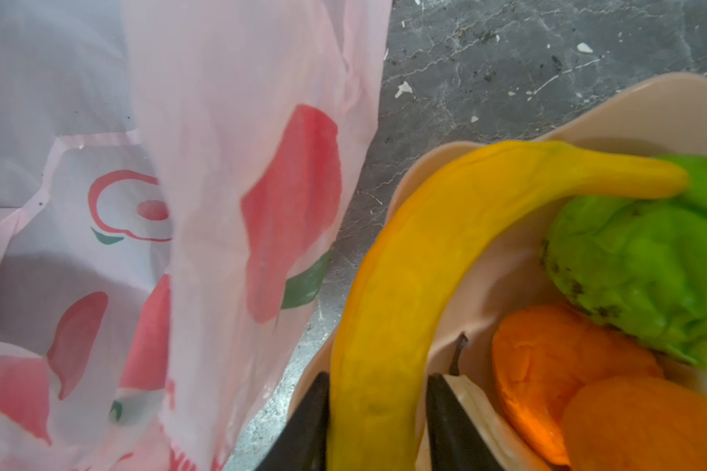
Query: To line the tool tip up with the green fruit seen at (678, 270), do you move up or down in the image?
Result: up
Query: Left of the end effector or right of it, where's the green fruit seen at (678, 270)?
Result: right
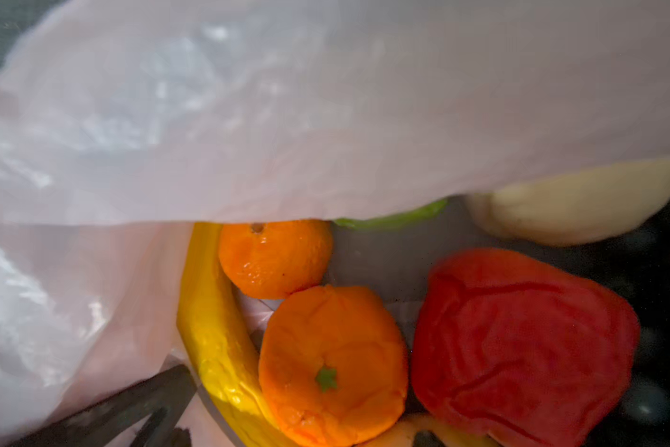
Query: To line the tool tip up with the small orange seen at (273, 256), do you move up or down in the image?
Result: up
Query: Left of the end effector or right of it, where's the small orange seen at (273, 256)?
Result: left
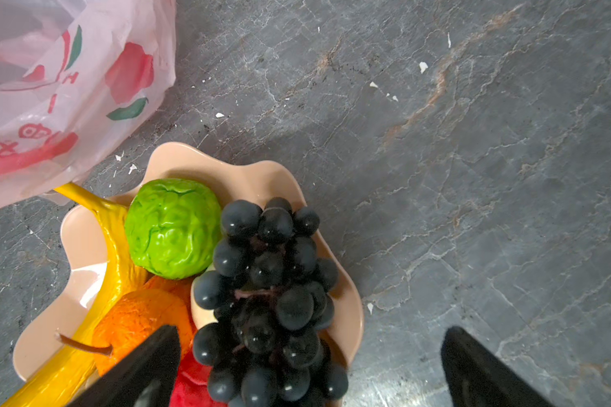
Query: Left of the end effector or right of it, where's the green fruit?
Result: left
